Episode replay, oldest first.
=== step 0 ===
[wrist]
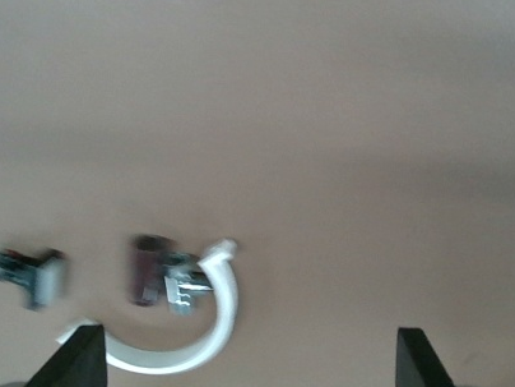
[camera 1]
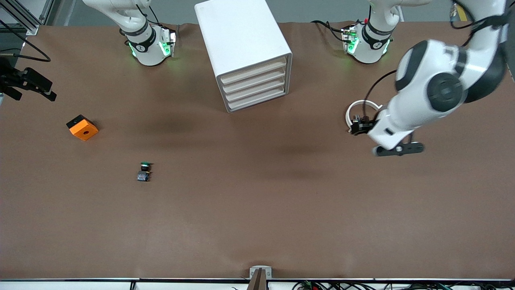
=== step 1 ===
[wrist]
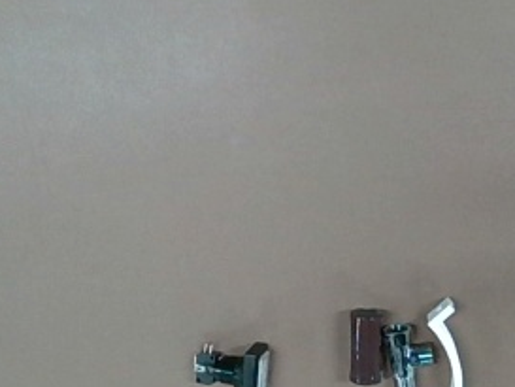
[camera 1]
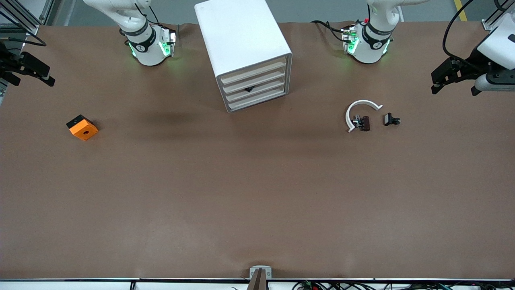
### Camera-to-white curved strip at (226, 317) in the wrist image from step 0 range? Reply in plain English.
It's roughly 475 mm from the lens.

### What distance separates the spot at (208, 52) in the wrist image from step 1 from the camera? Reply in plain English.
The depth is 635 mm.

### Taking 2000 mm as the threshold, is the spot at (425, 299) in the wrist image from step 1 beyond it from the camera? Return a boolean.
False

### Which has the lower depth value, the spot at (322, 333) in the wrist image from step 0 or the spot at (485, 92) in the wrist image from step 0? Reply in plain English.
That's the spot at (485, 92) in the wrist image from step 0.

